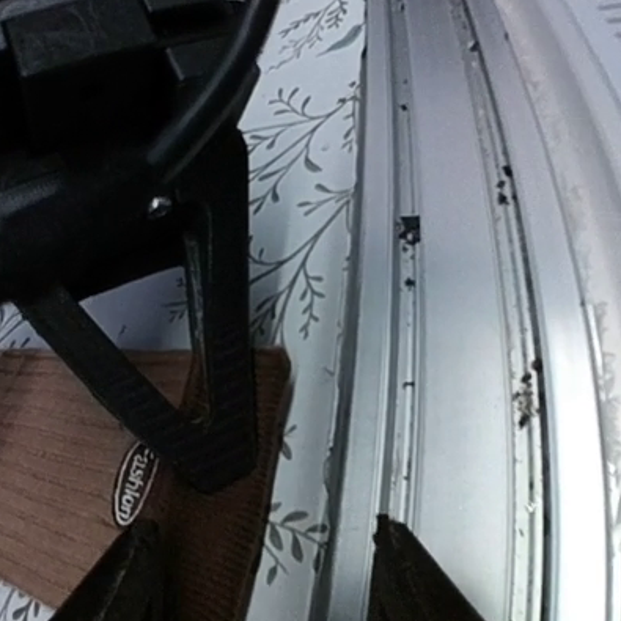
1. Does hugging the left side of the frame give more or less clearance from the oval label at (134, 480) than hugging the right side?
less
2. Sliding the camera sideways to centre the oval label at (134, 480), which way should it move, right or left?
left
